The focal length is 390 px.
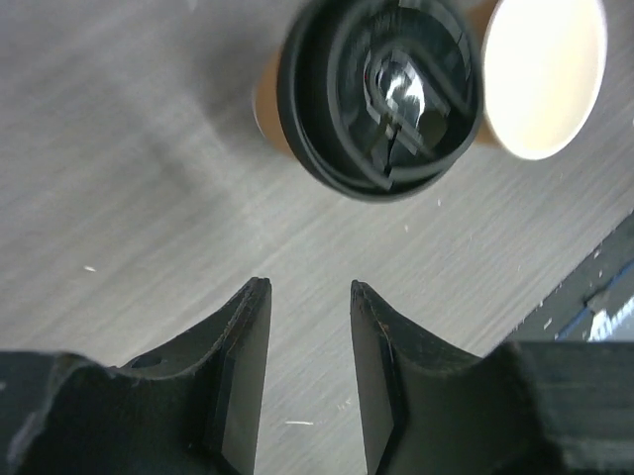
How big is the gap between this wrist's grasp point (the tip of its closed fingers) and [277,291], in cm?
11.5

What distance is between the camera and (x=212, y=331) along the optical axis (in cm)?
9.3

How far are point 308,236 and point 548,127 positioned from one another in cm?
15.0

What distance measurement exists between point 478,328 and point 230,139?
10.94 inches

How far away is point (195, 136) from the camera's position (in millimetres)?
215

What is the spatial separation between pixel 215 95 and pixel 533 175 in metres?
0.277

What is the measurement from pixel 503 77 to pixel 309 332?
0.644 ft

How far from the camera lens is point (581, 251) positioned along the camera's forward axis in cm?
39.8

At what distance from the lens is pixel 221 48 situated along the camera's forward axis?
20.9 centimetres

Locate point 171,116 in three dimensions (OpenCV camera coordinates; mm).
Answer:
(-78, -66, 207)

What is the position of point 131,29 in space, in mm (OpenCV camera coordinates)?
(-92, -104, 190)

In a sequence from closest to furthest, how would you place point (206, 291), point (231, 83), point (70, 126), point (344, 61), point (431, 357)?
point (431, 357)
point (344, 61)
point (70, 126)
point (231, 83)
point (206, 291)

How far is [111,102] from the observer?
0.194 metres

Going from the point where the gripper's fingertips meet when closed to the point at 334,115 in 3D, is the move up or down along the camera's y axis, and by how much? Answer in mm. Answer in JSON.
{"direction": "up", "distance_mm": 61}

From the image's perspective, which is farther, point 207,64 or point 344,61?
point 207,64

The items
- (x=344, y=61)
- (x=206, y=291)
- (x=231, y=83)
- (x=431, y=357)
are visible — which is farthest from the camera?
(x=206, y=291)

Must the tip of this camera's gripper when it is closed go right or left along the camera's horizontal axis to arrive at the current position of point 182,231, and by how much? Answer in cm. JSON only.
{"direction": "left", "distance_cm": 7.5}

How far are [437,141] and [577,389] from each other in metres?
0.133

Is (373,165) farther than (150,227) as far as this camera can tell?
No

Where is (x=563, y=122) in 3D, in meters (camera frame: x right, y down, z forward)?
(0.129, -0.062, 0.202)

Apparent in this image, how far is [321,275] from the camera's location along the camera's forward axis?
10.70 inches

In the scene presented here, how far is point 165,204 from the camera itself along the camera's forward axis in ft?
0.711

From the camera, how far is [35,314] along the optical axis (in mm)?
202

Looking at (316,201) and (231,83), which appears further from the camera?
(316,201)

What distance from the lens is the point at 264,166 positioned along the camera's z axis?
0.235m

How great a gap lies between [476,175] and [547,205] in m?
0.098

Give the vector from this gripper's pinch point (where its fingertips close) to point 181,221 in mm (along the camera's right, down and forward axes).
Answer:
(-75, -29, 73)
